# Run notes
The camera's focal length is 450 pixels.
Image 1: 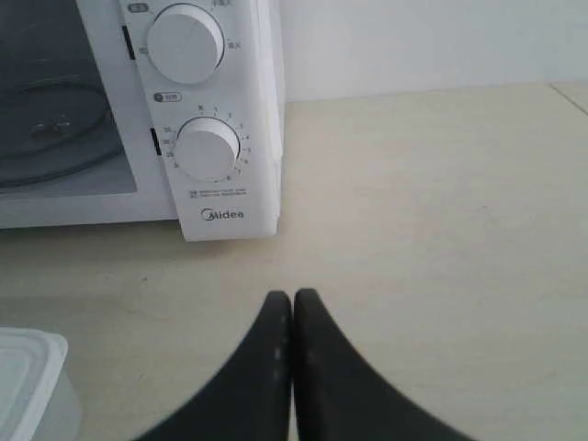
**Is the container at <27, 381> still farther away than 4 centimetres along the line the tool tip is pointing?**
yes

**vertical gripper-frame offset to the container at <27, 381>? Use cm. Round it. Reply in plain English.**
In the wrist camera image, the vertical offset of the container at <27, 381> from the gripper's pointing line is 10 centimetres down.

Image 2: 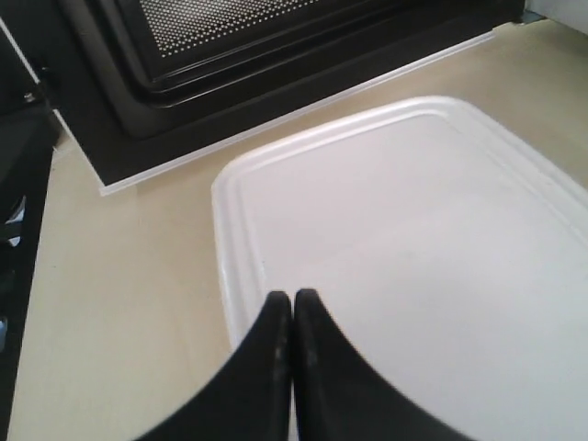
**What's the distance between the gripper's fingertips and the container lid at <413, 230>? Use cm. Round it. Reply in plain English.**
From the end effector fingertips to the container lid at <413, 230> it is 15 centimetres.

